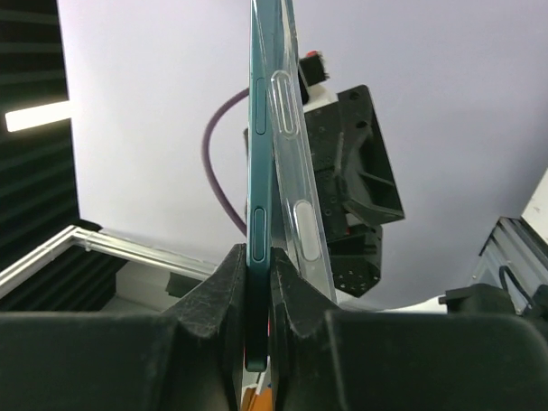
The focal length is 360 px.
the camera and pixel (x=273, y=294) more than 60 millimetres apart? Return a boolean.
true
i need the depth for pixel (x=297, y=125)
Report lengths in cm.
13.0
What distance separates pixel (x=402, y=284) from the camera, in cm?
78.4
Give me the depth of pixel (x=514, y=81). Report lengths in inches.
22.7
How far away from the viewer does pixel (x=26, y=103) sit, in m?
2.217
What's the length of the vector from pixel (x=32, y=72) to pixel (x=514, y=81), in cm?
261.1
